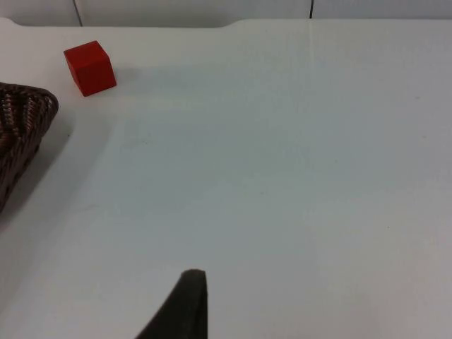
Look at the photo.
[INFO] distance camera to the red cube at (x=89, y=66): 58.0 cm
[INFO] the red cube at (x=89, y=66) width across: 5.5 cm
